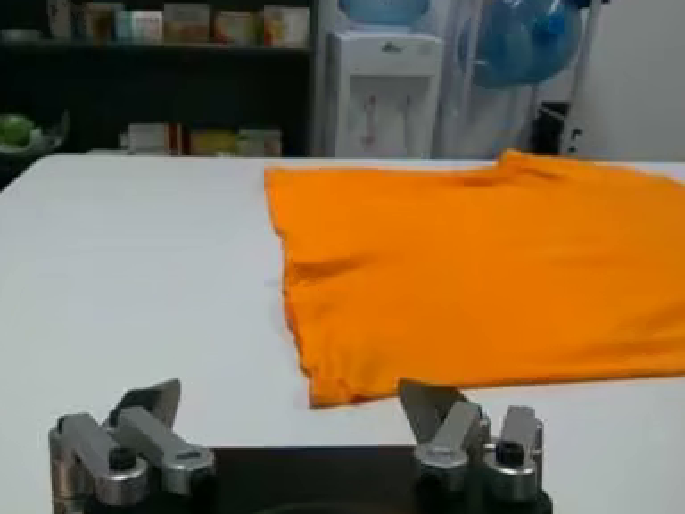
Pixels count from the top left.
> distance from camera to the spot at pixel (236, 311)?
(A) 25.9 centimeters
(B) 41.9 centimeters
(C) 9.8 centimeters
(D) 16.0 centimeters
(B) 41.9 centimeters
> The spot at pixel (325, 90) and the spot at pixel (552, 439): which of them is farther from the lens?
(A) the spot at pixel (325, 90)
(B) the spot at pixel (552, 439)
(A) the spot at pixel (325, 90)
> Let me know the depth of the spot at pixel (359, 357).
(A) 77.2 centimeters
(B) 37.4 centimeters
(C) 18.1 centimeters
(B) 37.4 centimeters
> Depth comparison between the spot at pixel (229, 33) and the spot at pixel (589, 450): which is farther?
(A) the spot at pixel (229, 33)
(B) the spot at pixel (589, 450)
(A) the spot at pixel (229, 33)
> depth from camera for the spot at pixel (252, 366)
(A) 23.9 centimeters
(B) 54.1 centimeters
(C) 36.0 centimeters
(C) 36.0 centimeters
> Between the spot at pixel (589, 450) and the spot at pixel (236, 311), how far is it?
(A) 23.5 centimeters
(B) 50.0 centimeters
(A) 23.5 centimeters
